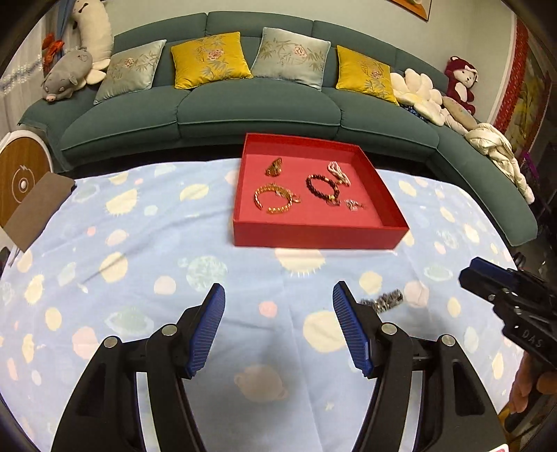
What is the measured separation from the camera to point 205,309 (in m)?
0.091

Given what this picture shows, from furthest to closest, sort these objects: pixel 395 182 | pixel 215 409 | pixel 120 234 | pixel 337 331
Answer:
pixel 395 182 > pixel 120 234 > pixel 337 331 > pixel 215 409

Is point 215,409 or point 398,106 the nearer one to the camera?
point 215,409

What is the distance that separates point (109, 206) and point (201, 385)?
31.9 cm

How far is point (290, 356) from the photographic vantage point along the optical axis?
19.5 cm

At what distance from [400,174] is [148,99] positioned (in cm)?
105.4

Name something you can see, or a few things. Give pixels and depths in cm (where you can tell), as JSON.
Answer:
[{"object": "gold bracelet", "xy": [274, 200]}, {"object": "brown card", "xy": [38, 211]}, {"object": "gold watch", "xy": [274, 167], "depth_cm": 38.4}, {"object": "teal sofa", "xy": [257, 104], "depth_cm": 76.4}, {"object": "red tray", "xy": [313, 236], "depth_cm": 26.5}, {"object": "dark bead bracelet", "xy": [321, 186]}]

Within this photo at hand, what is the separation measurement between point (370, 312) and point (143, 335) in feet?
0.728

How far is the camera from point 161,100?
2.349 feet

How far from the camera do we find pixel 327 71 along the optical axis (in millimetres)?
1027

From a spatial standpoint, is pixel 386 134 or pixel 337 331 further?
pixel 386 134

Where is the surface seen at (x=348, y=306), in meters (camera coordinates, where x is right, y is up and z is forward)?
(0.032, -0.034, 0.093)

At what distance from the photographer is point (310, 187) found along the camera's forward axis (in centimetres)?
36.9

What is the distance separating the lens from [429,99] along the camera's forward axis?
113.6cm

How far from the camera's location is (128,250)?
0.800 ft

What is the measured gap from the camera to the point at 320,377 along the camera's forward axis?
183 millimetres

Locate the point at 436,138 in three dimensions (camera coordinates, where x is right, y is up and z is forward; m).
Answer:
(0.937, 0.569, 0.942)

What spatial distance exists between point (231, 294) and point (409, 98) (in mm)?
1553
